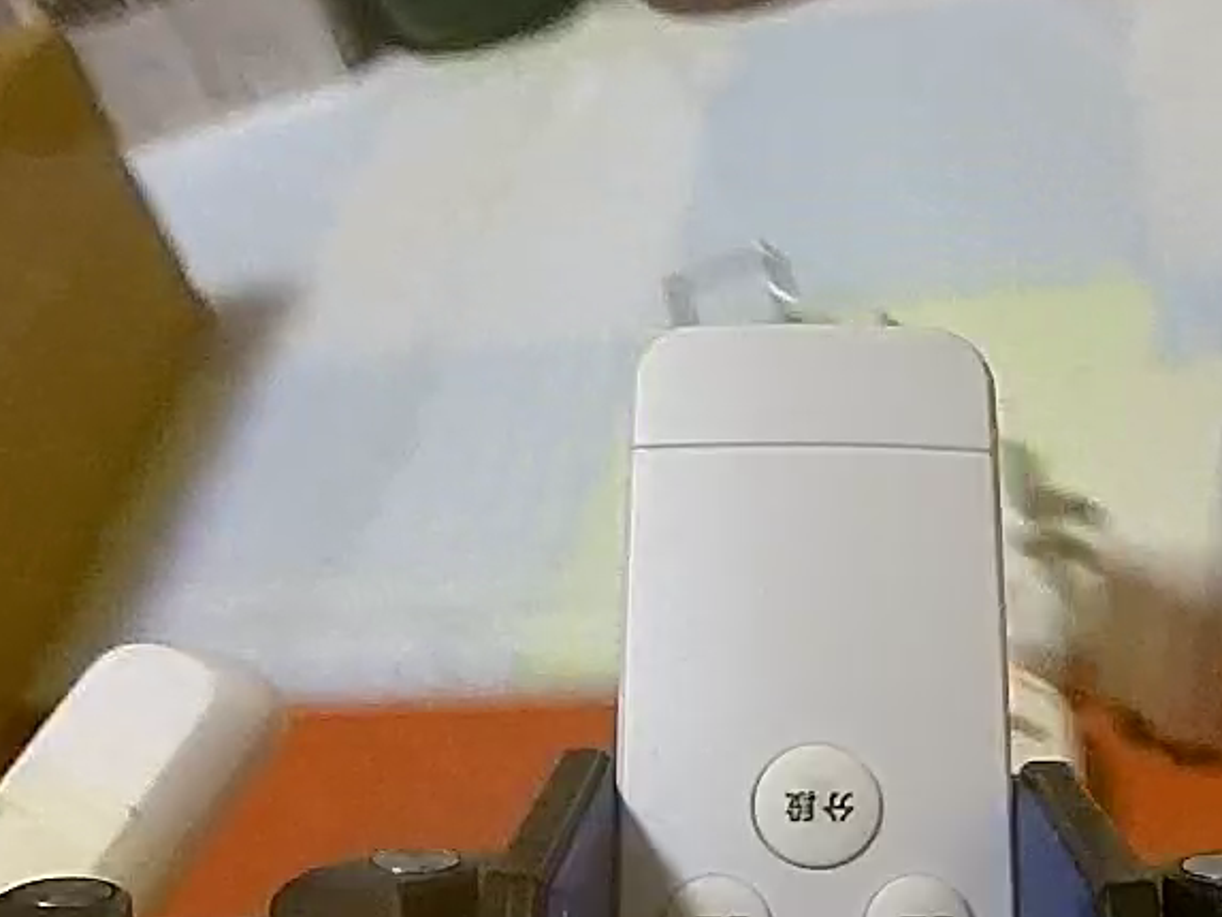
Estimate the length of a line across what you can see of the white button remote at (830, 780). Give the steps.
True span ~ 3.4 cm
Endpoints: (617, 784), (1011, 777)
Span in the image = sqrt((1011 - 617)**2 + (784 - 777)**2) = 394 px
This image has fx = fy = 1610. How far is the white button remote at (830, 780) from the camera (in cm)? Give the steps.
Depth = focal length * true span / span in the image = 1610 * 3.4 / 394 = 13.9 cm
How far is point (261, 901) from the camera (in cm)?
34.9
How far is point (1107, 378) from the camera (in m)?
0.414
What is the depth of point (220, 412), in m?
0.503
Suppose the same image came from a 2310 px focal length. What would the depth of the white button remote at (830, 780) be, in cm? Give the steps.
Depth = focal length * true span / span in the image = 2310 * 3.4 / 394 = 19.9 cm
